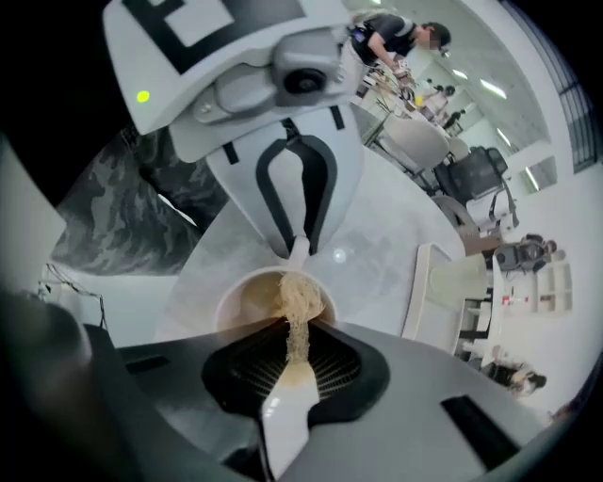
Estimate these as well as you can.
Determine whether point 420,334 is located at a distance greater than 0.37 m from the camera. No
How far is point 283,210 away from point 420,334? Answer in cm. That's roughly 34.0 cm.
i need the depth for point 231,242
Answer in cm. It's roughly 17.5 cm from the lens.
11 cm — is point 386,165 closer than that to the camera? No
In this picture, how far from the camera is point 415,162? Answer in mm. 721 mm.
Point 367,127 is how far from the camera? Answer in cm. Looks like 138.6 cm.
